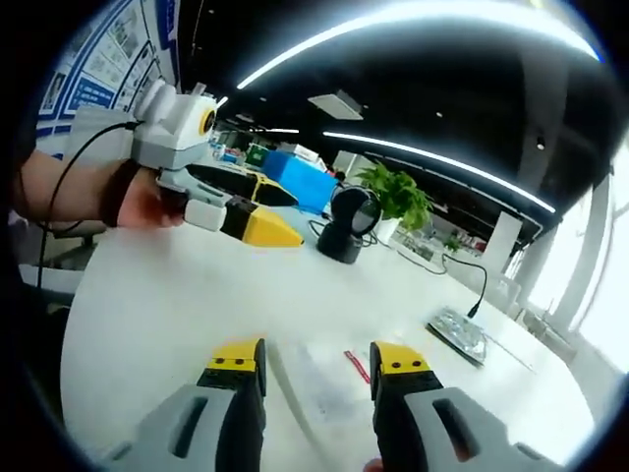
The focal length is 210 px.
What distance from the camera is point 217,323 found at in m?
0.127

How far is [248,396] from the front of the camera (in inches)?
2.28

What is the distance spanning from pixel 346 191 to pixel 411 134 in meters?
4.072

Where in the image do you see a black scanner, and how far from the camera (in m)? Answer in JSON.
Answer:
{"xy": [349, 223], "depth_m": 0.355}

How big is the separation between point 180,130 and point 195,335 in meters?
0.148

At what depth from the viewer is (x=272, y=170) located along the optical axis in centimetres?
62.7

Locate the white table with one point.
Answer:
[148,305]

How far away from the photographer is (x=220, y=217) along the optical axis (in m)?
0.140

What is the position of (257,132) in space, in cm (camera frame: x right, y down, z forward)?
(-208.4, -334.6, 542.8)

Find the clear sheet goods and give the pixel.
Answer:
(328,380)

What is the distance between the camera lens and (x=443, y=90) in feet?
6.027

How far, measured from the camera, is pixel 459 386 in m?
0.151

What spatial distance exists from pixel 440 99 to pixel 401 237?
268.9 cm

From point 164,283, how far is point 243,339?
0.080 metres

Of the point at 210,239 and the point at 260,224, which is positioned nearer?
the point at 260,224

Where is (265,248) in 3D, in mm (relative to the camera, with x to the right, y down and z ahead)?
(-88, 8, 292)

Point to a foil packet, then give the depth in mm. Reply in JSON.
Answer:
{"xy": [458, 334], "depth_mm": 259}

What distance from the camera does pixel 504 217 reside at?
370.5 cm

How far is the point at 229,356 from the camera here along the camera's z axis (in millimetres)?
79

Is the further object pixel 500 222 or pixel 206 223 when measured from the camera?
pixel 500 222

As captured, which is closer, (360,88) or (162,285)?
(162,285)
